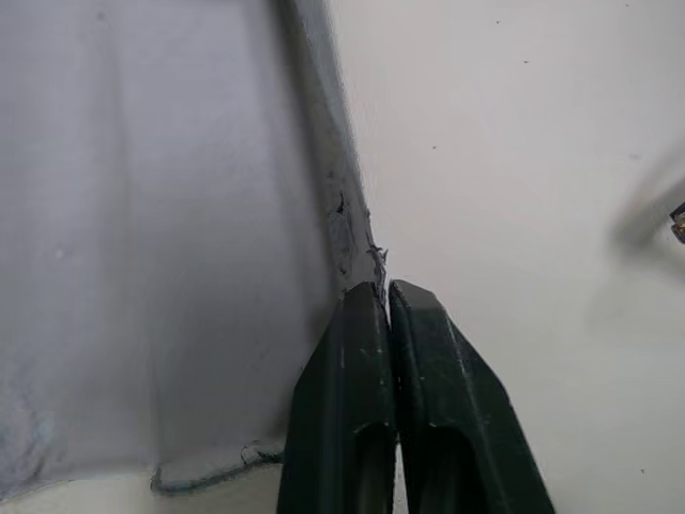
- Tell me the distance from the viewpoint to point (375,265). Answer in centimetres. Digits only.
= 9.0
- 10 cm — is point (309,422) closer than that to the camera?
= Yes
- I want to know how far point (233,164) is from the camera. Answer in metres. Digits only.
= 0.125
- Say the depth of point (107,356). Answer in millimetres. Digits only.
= 103
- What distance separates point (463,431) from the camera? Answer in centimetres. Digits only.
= 5.8
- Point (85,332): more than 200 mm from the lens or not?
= No
